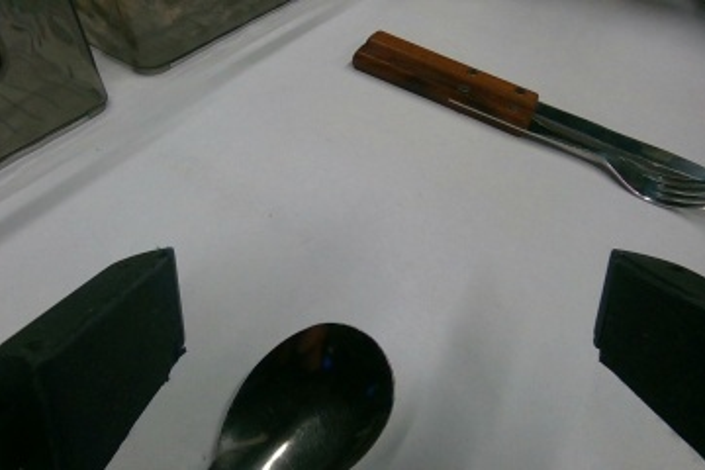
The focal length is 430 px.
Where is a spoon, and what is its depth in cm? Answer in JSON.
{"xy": [308, 414], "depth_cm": 10.7}
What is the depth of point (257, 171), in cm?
17.8
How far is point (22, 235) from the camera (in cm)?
14.7
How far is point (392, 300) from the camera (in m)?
0.147
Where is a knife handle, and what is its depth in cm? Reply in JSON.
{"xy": [400, 63], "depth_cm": 22.5}
